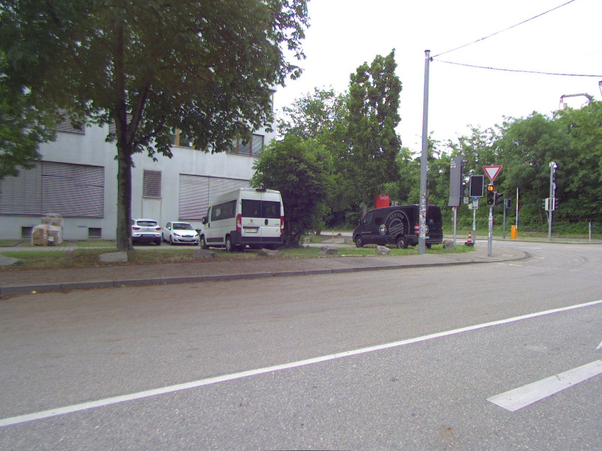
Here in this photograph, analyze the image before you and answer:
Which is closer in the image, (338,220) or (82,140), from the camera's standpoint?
(82,140)

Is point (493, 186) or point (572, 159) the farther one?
point (493, 186)

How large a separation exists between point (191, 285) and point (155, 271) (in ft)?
4.97

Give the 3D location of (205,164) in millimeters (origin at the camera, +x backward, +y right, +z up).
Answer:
(-29511, -7537, 4669)

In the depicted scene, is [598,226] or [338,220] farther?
[338,220]

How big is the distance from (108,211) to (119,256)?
56.2 ft

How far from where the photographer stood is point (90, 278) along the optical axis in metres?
8.37

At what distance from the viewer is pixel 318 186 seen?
1717 cm

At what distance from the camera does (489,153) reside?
157 ft

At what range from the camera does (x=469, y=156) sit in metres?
51.4

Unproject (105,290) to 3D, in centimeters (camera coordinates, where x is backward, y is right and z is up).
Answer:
(-785, -408, -131)

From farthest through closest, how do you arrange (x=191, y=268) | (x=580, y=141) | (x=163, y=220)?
1. (x=580, y=141)
2. (x=163, y=220)
3. (x=191, y=268)

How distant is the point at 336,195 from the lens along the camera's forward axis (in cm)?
3698

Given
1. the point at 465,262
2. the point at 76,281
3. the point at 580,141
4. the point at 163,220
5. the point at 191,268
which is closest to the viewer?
the point at 76,281

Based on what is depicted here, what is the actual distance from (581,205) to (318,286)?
39.6 m

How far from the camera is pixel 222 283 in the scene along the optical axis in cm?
879

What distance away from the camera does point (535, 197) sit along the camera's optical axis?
1529 inches

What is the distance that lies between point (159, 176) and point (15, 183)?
8.51 metres

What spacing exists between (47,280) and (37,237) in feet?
48.7

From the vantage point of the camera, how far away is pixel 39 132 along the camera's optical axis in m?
20.9

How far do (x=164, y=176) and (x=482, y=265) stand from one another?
22835 mm

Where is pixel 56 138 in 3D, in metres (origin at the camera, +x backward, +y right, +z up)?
(-24.50, -15.90, 5.46)

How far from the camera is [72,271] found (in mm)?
9131
